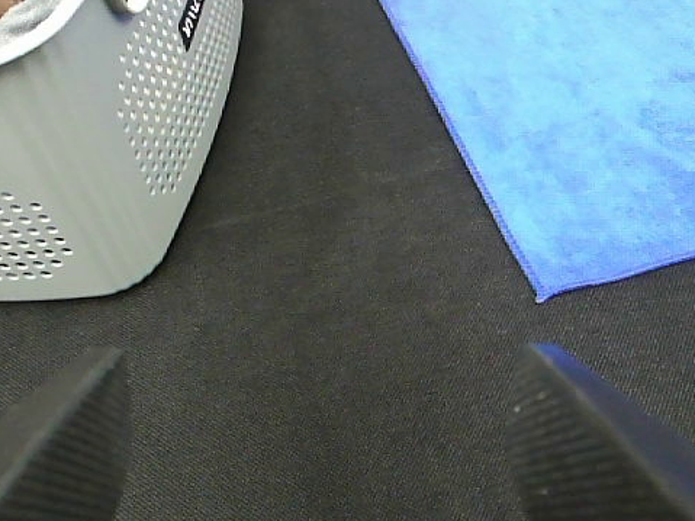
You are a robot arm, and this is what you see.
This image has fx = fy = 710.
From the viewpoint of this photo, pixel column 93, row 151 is 36 centimetres away.
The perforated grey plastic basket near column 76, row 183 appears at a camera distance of 36 centimetres.
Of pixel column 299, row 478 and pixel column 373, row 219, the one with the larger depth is pixel column 373, row 219.
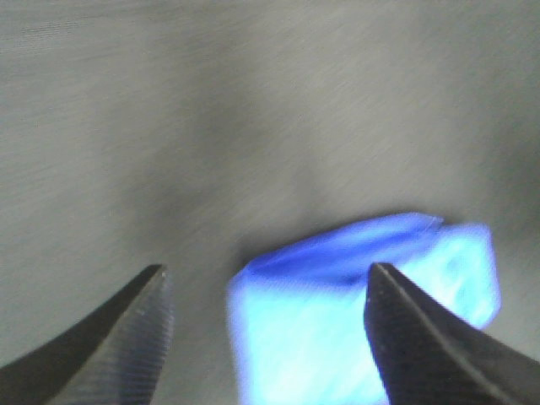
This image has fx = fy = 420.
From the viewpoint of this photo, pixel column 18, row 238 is 28 centimetres away.
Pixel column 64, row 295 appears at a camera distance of 28 centimetres.
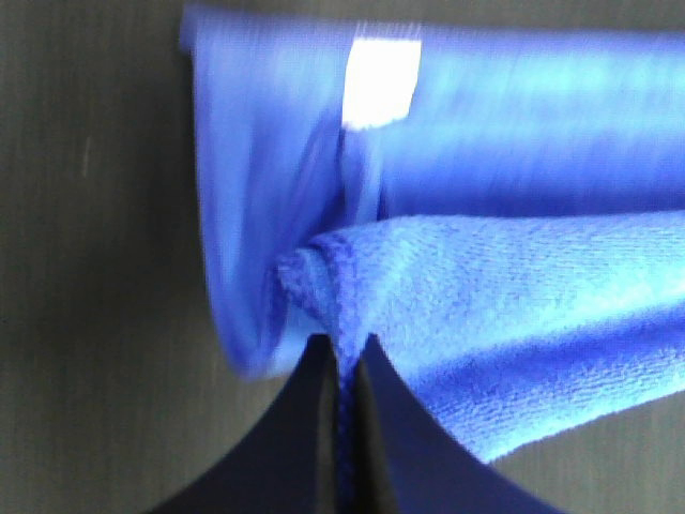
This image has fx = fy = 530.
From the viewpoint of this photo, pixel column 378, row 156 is 19 centimetres away.
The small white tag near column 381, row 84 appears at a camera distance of 19 centimetres.
